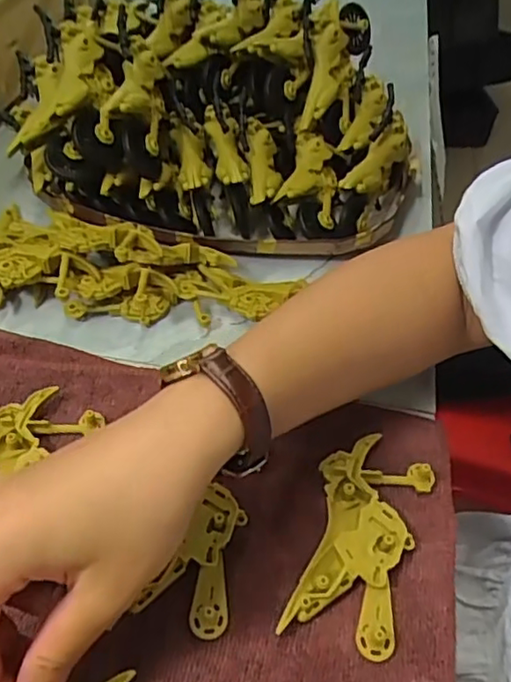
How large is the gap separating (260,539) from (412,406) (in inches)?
4.77

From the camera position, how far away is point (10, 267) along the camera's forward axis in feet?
1.229

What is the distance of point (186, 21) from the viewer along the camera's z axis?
45.1 cm

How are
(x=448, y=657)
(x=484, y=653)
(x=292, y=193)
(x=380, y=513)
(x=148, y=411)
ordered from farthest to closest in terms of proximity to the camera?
(x=292, y=193) → (x=484, y=653) → (x=380, y=513) → (x=448, y=657) → (x=148, y=411)

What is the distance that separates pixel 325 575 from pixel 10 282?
248 mm

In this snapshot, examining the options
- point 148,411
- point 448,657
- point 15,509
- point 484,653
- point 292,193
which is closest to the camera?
point 15,509

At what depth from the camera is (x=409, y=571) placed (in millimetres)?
289

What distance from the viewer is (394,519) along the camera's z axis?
297 millimetres

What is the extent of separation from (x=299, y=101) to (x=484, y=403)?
41.7 centimetres

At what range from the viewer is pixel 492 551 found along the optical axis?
1.321 feet

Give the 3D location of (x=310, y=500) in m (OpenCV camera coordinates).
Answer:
(0.027, 0.080, 0.312)

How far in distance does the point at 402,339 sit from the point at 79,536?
18.1 centimetres

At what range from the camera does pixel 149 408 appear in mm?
238

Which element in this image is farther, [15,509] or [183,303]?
[183,303]

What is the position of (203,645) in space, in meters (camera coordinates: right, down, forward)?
(-0.022, 0.130, 0.265)

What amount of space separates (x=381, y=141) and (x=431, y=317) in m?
0.168

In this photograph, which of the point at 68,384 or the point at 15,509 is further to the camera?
the point at 68,384

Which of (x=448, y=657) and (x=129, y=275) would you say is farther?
(x=129, y=275)

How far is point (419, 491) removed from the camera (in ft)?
1.033

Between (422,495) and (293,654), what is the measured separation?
0.100m

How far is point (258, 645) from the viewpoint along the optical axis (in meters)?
0.267

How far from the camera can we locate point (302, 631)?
272mm

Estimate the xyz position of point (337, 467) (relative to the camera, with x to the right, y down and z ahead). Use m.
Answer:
(0.041, 0.064, 0.312)
